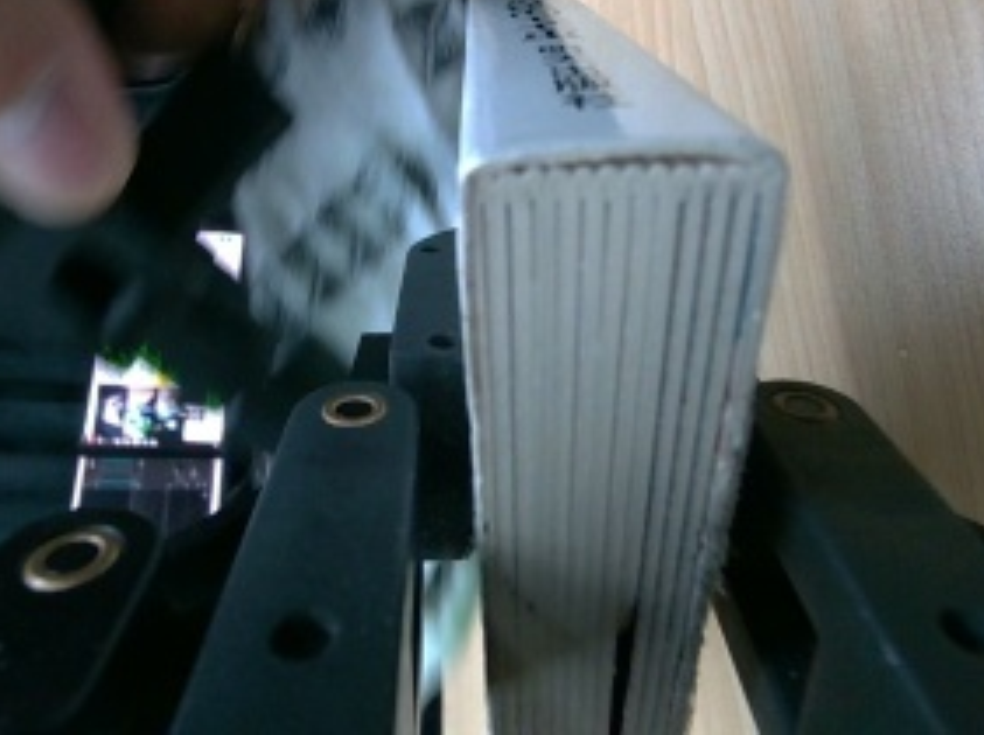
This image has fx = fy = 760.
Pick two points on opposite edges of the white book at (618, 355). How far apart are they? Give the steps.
Physical size ≈ 2.2 cm
Opposite edges: (467, 355), (754, 355)
Apparent size = 754 - 467 = 287 px
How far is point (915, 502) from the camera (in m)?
0.064
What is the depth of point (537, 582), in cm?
7.0
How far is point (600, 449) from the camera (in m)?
0.063
